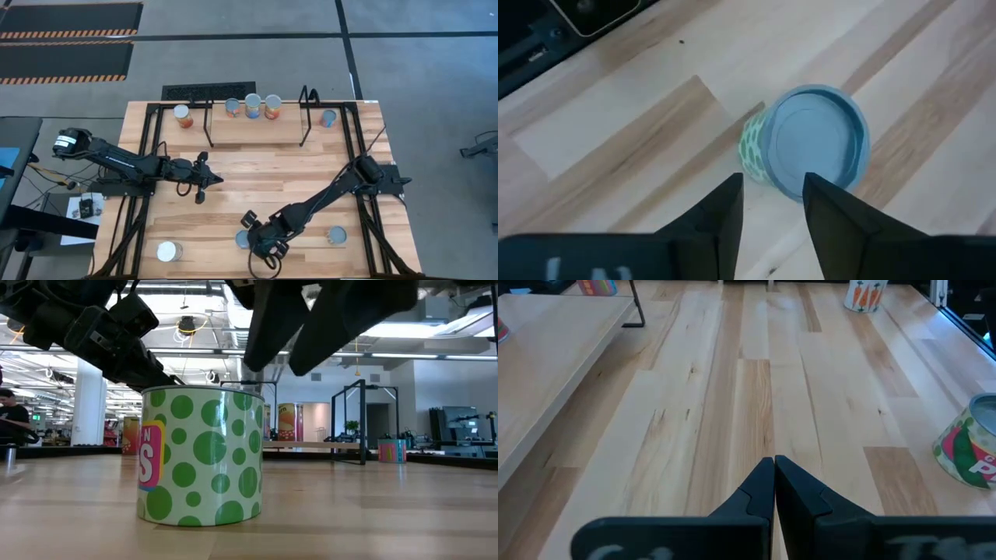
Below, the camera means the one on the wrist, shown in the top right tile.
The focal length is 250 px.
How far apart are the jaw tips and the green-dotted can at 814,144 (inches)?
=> 1.6
